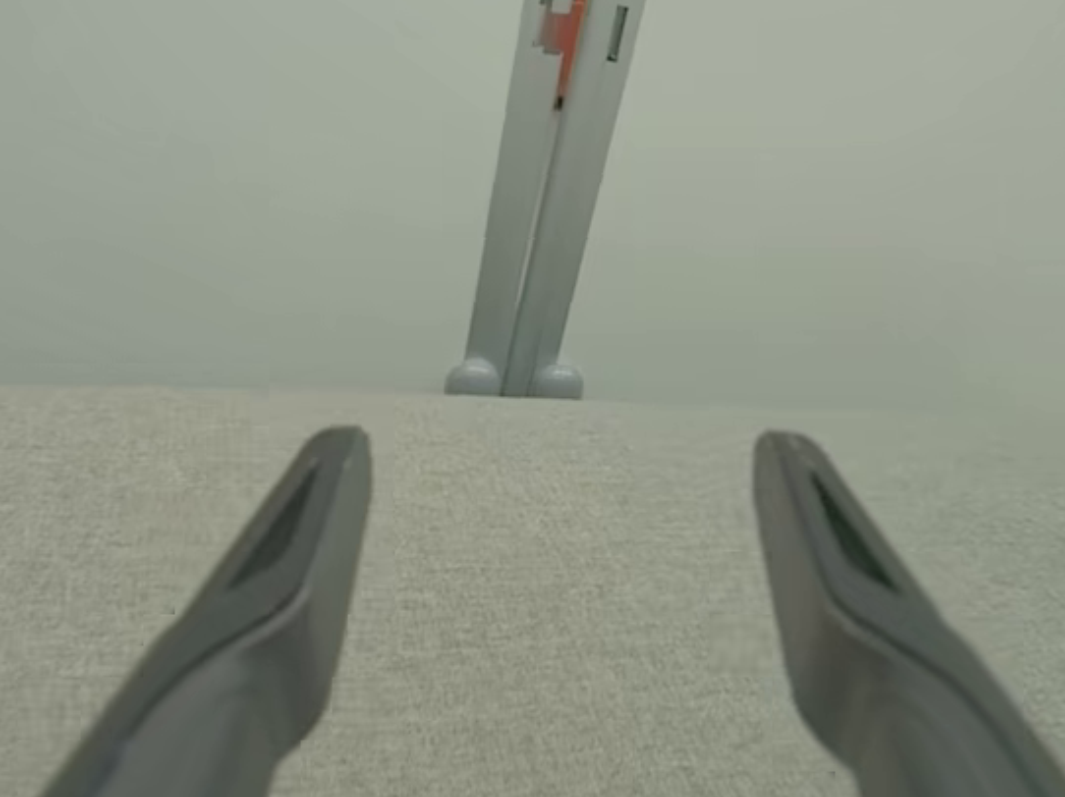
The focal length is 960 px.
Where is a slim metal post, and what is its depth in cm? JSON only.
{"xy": [576, 136], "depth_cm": 65.6}
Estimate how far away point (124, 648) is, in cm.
24.2
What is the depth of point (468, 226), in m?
0.67
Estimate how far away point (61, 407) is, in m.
0.35
